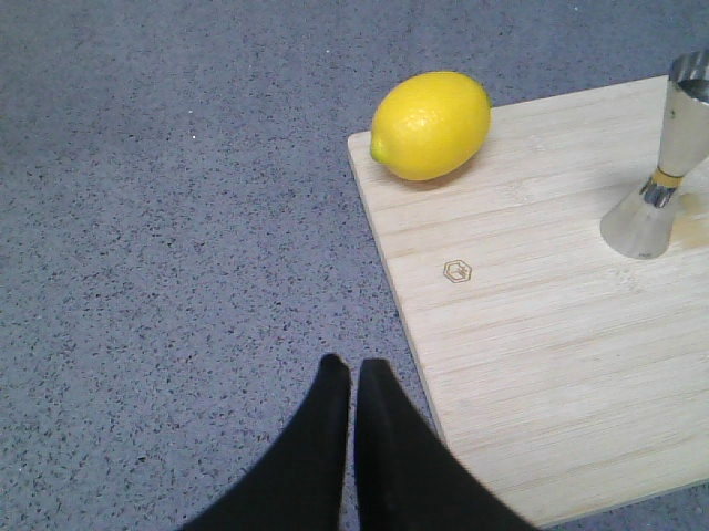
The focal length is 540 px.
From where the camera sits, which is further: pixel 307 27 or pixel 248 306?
pixel 307 27

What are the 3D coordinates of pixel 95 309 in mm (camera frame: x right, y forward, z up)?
(-164, 348, -42)

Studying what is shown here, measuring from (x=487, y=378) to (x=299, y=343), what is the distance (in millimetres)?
111

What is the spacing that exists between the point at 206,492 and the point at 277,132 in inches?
10.69

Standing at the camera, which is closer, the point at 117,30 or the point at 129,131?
the point at 129,131

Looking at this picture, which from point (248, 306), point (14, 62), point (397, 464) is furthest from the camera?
point (14, 62)

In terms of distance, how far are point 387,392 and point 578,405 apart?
0.22m

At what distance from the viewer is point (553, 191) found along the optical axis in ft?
1.22

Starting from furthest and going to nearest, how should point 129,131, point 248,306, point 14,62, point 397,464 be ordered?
point 14,62, point 129,131, point 248,306, point 397,464

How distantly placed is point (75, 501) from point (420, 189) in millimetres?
268

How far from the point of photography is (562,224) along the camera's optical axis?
0.35 m

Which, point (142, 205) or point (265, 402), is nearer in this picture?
point (265, 402)

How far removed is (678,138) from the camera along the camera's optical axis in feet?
0.87

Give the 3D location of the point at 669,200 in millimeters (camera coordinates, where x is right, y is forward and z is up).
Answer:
(177, 310, 24)

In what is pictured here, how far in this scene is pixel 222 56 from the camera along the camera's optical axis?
507 mm

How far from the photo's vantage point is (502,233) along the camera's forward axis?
0.35m

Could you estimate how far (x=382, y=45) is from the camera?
510 mm

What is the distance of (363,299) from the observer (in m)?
0.35

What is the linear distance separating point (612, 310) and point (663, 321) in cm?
2.7

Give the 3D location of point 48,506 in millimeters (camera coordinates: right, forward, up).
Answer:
(-156, 279, -133)

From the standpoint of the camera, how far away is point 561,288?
0.33 m

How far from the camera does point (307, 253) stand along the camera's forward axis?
0.37 meters

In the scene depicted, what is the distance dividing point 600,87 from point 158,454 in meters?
0.41
